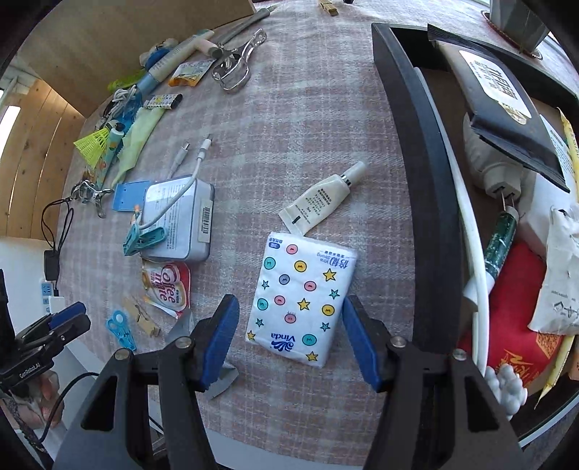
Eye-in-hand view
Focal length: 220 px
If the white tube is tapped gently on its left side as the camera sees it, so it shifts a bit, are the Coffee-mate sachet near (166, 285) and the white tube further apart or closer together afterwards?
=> further apart
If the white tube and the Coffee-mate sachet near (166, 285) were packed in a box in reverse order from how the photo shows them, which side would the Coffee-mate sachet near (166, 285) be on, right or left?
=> right
